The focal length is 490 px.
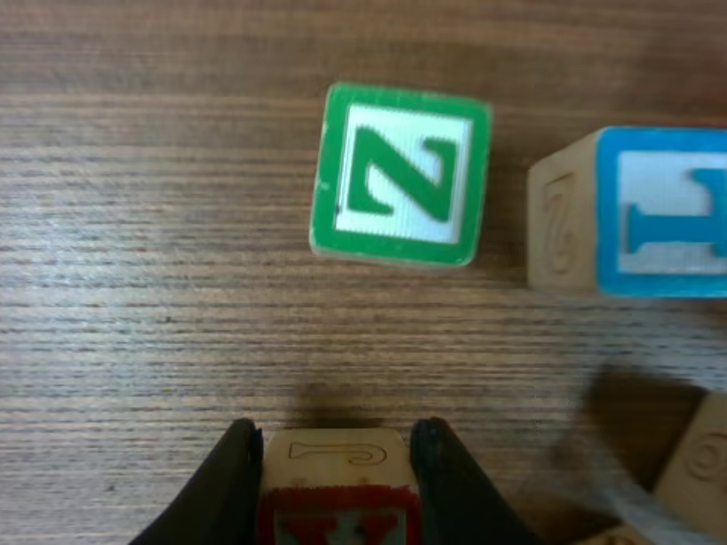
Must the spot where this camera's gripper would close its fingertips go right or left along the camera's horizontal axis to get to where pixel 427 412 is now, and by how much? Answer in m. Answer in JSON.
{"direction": "right", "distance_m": 0.021}

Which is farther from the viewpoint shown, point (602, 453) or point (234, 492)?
point (602, 453)

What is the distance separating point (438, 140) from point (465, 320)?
1.93 inches

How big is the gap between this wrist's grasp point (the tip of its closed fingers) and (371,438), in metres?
0.007

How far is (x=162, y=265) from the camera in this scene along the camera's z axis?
0.384 feet

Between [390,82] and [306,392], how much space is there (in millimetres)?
79

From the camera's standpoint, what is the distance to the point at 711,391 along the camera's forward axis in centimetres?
12.4

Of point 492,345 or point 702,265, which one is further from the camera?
point 492,345

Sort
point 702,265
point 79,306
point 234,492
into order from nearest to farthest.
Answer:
point 234,492
point 702,265
point 79,306

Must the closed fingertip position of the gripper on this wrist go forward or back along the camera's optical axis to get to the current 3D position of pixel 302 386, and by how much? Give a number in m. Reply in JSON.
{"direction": "forward", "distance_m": 0.024}

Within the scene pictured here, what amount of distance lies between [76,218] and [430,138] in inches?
3.42

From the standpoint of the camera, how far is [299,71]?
12.0 cm

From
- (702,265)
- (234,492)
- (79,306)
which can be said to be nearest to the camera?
(234,492)

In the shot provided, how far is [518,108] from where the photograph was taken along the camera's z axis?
0.123 m

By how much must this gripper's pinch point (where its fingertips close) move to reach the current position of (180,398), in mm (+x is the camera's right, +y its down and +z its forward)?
(-39, -3, 22)

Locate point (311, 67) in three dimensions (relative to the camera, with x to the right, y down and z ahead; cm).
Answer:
(-1.3, -5.1, 12.0)

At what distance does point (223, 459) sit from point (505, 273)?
0.079 m

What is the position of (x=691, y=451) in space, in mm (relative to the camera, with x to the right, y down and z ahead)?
(77, 42, 117)

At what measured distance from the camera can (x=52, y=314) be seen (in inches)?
4.56

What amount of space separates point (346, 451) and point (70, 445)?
73mm

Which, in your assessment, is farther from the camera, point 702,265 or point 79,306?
point 79,306

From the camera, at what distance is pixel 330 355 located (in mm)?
120

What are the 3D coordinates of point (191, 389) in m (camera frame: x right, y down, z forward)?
(-0.042, 0.028, 0.117)

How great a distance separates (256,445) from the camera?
0.291ft

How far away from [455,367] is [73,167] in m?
0.105

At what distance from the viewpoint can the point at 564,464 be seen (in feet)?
0.402

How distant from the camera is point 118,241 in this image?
0.117 meters
